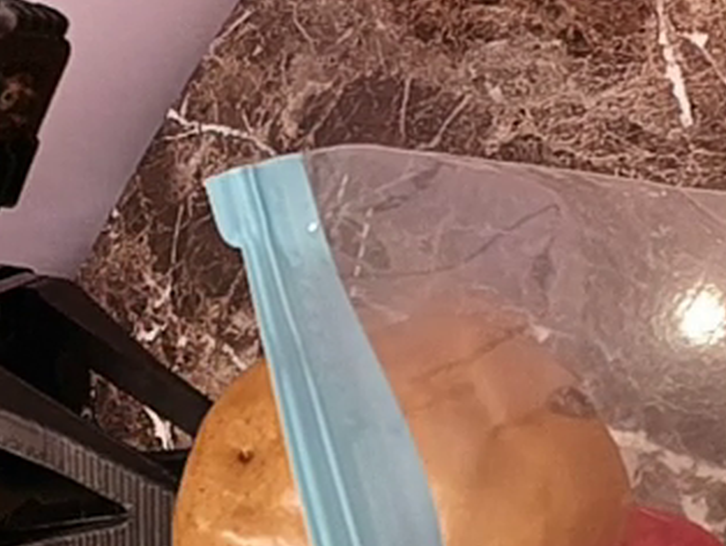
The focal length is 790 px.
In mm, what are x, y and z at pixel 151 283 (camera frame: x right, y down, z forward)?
(-137, 5, 504)

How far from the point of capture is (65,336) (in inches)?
8.10

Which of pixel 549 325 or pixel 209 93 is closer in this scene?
pixel 549 325

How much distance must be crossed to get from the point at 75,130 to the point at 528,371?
0.530 m

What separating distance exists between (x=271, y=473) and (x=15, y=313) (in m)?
0.120

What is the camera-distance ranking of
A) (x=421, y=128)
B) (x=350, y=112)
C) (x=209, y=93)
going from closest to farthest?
(x=421, y=128) < (x=350, y=112) < (x=209, y=93)

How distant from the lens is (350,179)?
0.397 meters

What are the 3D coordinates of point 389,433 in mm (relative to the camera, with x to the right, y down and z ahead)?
(3, 21, 102)

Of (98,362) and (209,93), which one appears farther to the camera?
(209,93)

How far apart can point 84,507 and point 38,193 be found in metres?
0.464

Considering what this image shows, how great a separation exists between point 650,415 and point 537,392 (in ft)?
0.509

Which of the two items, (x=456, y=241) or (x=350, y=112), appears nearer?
(x=456, y=241)

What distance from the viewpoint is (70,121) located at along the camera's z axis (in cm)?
57.5

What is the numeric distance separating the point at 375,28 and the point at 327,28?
43 millimetres

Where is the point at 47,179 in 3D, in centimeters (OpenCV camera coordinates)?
(-24.4, -7.7, 58.2)

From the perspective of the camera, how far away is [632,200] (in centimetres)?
29.6

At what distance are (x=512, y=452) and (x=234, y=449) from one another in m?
0.045

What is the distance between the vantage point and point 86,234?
623 mm

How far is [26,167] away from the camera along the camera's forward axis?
0.618 feet

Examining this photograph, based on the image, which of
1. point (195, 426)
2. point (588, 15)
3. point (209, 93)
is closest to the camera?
point (195, 426)

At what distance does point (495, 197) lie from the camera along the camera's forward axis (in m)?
0.339

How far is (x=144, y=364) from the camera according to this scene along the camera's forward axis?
0.657ft

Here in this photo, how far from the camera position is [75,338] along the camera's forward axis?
20.5cm
